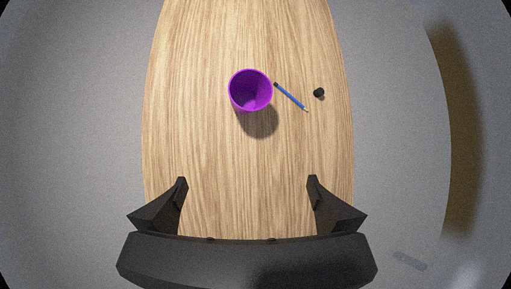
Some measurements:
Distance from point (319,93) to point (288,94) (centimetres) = 8.2
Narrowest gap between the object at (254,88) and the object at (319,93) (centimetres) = 15.3
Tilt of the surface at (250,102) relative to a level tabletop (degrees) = 0
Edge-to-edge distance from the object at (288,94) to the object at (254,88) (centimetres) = 5.5
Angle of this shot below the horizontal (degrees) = 78
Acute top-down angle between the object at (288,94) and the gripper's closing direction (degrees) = 38
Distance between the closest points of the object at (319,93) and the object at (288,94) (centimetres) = 4.7
